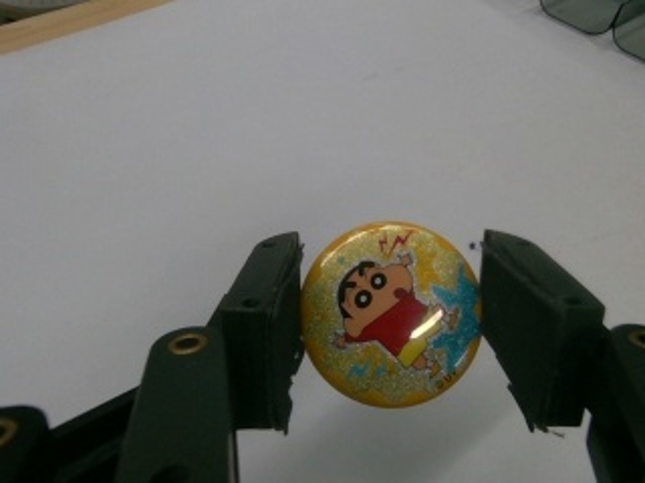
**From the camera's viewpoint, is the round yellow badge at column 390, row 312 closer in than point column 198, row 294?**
yes

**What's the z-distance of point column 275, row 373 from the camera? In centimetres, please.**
Looks like 7.2 cm.

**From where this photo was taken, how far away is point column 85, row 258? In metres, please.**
Its depth is about 0.202 m.

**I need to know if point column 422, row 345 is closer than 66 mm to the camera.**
no

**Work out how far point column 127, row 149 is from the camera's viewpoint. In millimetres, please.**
245 mm, roughly.

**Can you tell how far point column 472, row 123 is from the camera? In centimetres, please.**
It's 24.2 cm away.

